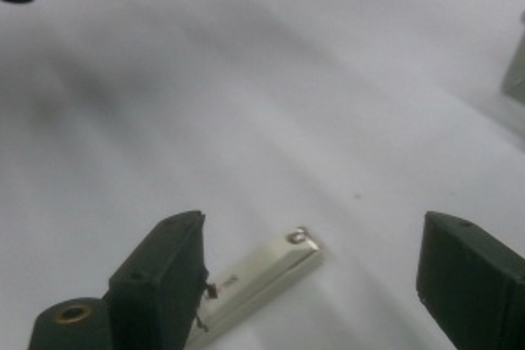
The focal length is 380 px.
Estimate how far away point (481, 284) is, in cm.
7.2
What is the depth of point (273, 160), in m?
0.158
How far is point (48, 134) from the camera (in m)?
0.178
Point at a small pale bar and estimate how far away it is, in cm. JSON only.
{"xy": [257, 275], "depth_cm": 11.8}
